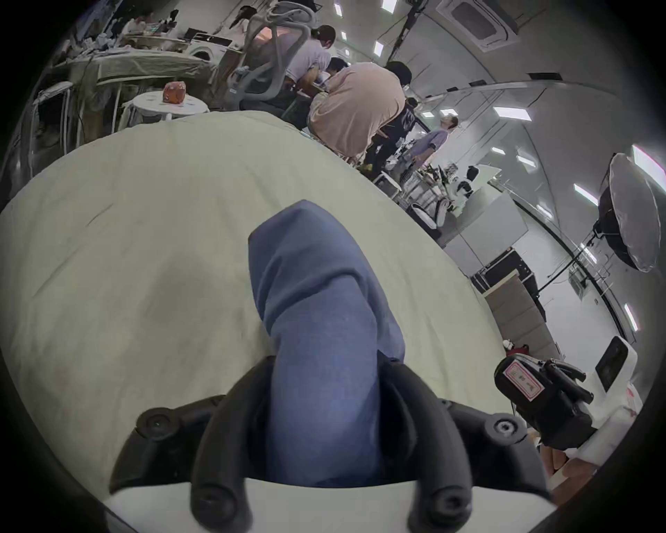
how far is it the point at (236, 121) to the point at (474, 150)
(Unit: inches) about 257.6 inches
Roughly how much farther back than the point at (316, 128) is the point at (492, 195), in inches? about 65.1 inches
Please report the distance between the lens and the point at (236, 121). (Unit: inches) about 17.4 inches
